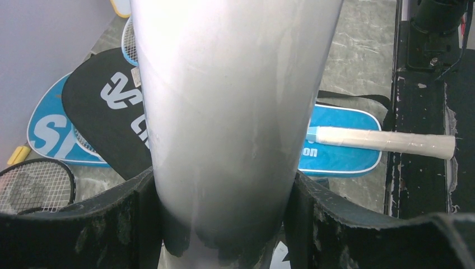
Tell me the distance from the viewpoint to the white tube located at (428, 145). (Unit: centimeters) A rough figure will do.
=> 29 cm.
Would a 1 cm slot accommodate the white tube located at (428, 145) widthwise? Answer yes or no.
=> No.
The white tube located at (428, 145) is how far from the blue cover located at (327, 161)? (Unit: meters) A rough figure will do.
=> 0.12 m.
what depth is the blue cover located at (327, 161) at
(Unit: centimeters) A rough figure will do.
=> 34 cm.
